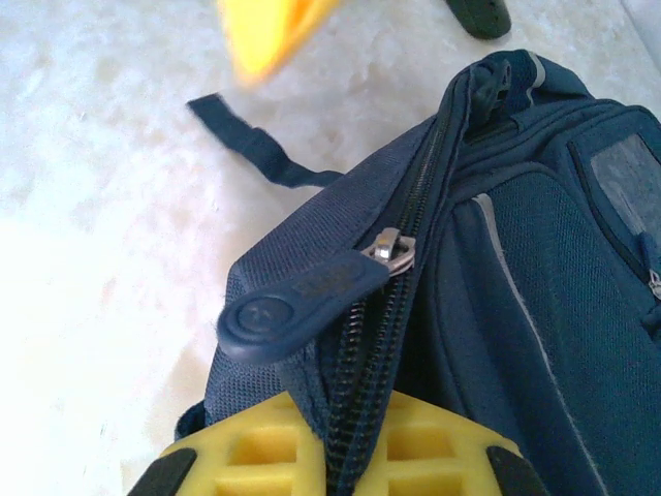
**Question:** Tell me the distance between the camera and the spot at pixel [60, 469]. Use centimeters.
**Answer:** 18.6 cm

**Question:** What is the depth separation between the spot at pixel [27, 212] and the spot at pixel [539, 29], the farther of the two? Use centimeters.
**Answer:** 23.8 cm

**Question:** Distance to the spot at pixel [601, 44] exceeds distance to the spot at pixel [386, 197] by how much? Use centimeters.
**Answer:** 38.0 cm

